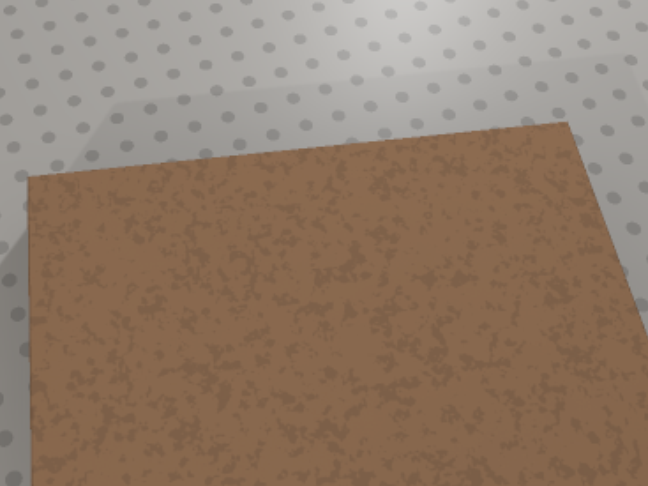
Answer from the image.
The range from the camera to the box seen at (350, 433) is 27.9 centimetres.
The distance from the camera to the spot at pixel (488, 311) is 30.3 centimetres.
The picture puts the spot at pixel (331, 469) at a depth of 27.3 centimetres.
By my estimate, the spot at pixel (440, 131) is 36.8 centimetres from the camera.
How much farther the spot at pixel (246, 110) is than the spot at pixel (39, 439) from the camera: 9.7 centimetres.
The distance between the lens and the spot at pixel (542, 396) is 29.1 centimetres.
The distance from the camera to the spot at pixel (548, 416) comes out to 28.8 centimetres.
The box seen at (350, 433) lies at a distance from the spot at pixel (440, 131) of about 14.3 centimetres.
